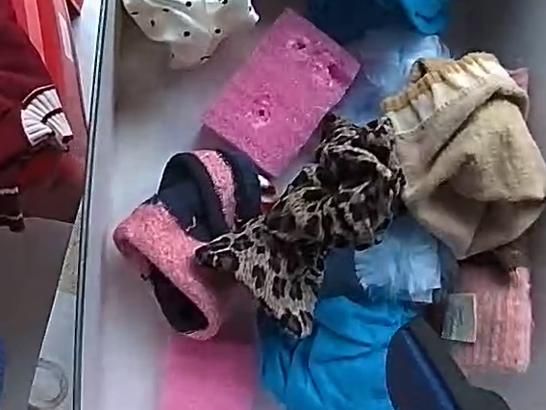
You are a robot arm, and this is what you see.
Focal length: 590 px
Query: With a barrier placed midway between the beige knit sock at (x=473, y=146) and the pink sponge, which side of it in the image, right or left, would the arm reach to grab the beige knit sock at (x=473, y=146)?
Result: Right.
Query: If the pink sponge were moved to the other side of the beige knit sock at (x=473, y=146), which way would it travel in the picture, right or left?
Result: Right.
